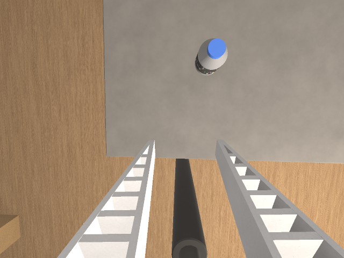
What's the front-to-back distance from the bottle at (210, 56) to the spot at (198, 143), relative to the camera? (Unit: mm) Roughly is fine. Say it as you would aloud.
one hundred thirty-one millimetres

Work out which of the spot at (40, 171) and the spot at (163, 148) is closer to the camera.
the spot at (163, 148)

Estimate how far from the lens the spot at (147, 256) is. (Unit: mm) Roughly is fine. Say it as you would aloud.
one thousand five hundred nineteen millimetres

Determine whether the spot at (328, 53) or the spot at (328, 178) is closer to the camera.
the spot at (328, 53)

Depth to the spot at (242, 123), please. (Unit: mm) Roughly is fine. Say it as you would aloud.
four hundred forty-nine millimetres

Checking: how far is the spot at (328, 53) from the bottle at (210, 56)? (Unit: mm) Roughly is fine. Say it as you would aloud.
three hundred one millimetres

